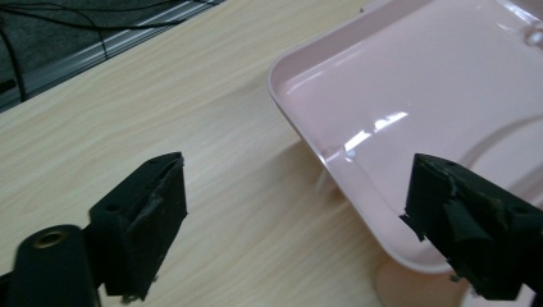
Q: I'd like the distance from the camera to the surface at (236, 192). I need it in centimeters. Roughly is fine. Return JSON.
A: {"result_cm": 27}
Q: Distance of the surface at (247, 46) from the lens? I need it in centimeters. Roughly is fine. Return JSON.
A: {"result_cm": 31}
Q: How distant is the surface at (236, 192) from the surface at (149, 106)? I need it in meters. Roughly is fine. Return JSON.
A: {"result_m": 0.13}
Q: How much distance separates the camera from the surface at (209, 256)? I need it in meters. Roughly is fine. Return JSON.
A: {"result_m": 0.25}
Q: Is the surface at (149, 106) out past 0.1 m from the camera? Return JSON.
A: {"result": true}
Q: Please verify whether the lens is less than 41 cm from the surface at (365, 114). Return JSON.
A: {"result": true}
